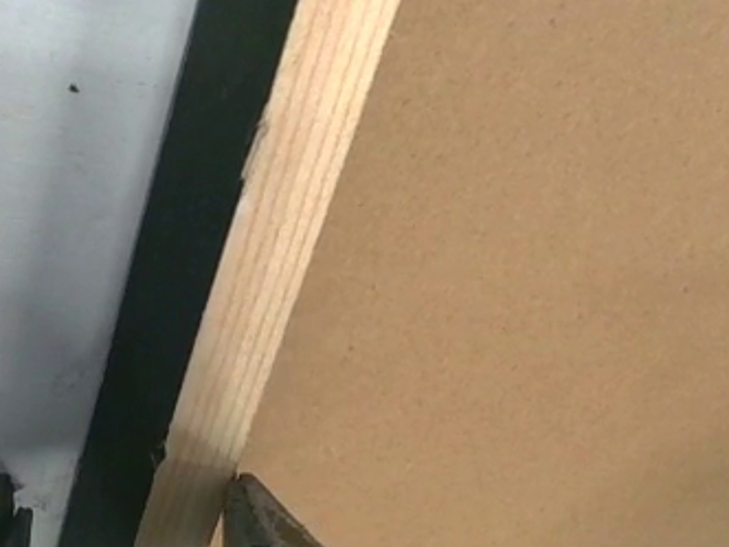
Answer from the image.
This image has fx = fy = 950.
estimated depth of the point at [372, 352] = 16.7 centimeters
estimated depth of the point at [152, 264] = 13.3 centimeters
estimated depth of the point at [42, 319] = 13.1 centimeters
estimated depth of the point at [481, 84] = 15.6 centimeters
